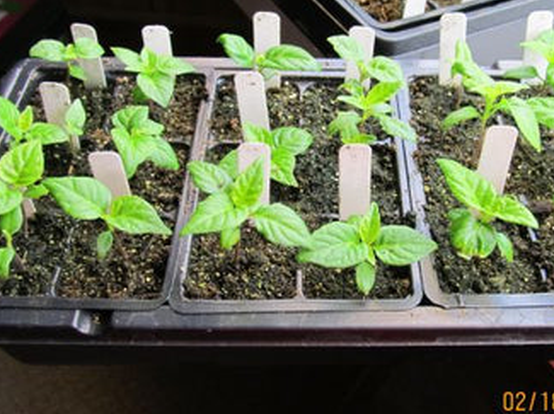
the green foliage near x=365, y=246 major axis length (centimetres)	7.8
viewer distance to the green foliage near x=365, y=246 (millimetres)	542
